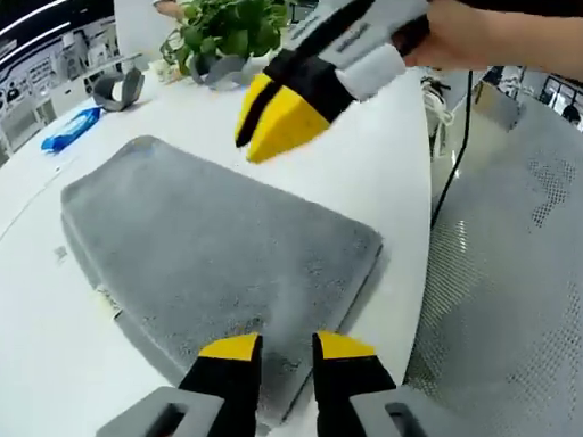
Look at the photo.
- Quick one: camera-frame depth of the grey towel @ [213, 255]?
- about 7.6 inches
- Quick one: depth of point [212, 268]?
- about 7.3 inches
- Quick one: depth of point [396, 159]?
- about 12.6 inches
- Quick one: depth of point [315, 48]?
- about 4.6 inches
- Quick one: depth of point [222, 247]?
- about 7.9 inches
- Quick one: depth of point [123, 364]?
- about 4.8 inches
